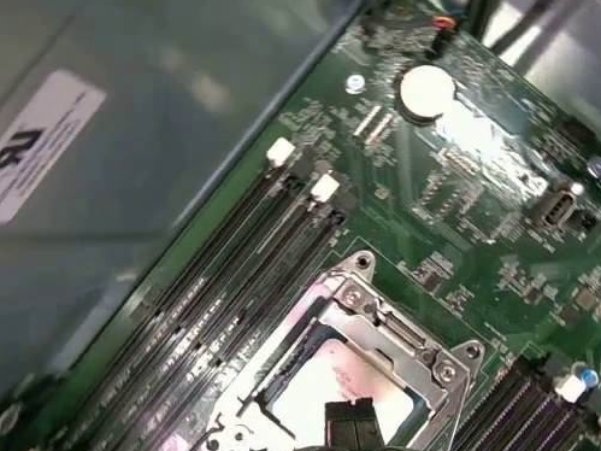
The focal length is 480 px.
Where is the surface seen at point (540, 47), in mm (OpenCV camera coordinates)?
(102, -76, 199)

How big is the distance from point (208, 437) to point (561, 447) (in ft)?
0.450

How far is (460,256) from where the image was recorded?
0.185 meters

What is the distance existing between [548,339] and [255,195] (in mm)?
128

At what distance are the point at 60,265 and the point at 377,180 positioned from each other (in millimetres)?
114

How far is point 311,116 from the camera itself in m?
0.189

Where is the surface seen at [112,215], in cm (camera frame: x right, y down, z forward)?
(-4.9, -0.3, 12.8)

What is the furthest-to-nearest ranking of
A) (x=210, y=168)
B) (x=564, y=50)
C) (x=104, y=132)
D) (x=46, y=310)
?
1. (x=564, y=50)
2. (x=210, y=168)
3. (x=46, y=310)
4. (x=104, y=132)

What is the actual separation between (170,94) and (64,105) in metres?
0.032

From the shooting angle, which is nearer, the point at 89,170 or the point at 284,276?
the point at 89,170

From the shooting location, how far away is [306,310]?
186mm

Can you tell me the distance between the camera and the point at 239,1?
106 mm

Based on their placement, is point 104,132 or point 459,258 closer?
point 104,132

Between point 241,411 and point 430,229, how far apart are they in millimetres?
102

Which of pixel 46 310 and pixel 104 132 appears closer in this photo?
pixel 104 132

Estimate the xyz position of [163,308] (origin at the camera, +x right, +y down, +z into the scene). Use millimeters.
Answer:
(-54, 32, 190)

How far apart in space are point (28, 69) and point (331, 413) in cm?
12.3

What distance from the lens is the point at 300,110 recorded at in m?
0.189

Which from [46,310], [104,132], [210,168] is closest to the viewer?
[104,132]

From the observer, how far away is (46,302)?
0.134 metres

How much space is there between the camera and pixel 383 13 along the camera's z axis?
0.187 meters

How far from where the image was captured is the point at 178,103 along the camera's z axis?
0.116m

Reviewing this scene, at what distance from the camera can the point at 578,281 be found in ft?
0.599
